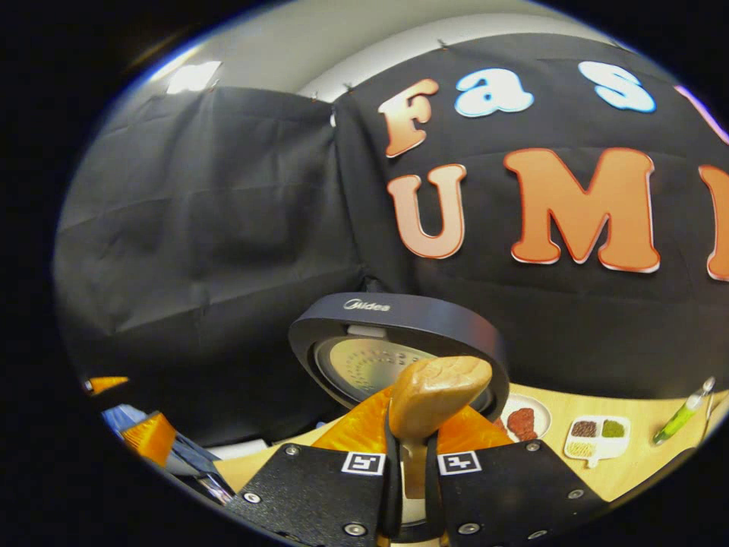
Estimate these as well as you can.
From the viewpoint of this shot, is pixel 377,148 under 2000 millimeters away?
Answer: Yes.
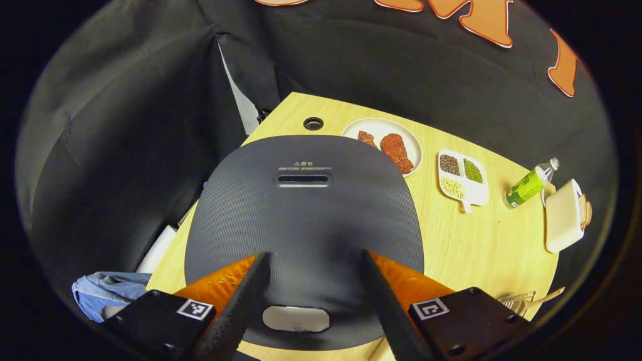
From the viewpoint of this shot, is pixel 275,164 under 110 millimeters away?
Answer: No.
